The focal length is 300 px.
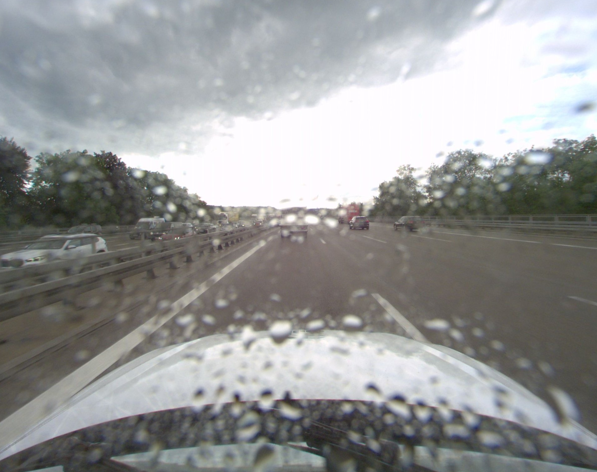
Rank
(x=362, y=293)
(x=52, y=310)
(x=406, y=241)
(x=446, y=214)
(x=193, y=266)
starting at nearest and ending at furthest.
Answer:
(x=52, y=310), (x=362, y=293), (x=193, y=266), (x=406, y=241), (x=446, y=214)

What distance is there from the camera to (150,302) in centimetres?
568

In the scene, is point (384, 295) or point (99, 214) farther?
point (99, 214)

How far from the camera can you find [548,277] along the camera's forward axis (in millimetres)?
7391

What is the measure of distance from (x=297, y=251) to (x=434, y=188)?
67.7m

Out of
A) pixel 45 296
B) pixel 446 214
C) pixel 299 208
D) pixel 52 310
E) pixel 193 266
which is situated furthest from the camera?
pixel 446 214

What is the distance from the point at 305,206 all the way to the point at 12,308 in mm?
19685

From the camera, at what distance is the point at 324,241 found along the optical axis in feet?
61.8

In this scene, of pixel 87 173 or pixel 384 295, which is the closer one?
pixel 384 295

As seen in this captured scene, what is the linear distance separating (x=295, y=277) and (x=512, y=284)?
4774 mm

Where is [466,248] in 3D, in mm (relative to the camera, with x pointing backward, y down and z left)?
(-13824, 525, -7573)

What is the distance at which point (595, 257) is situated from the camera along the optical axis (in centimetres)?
1035

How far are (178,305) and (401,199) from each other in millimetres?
76009

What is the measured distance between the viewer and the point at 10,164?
175 feet

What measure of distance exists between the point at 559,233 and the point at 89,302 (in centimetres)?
2664

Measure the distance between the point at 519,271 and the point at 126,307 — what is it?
926 cm

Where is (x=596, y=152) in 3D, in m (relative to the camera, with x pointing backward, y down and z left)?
(-22.30, -6.12, -22.04)

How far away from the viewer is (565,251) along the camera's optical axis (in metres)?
12.3

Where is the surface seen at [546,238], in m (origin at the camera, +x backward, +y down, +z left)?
(-17.93, 0.14, -14.44)

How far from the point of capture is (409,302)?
538 centimetres

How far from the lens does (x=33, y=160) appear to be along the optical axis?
2087 inches

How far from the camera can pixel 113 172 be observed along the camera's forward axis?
204ft

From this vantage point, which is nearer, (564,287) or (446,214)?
(564,287)
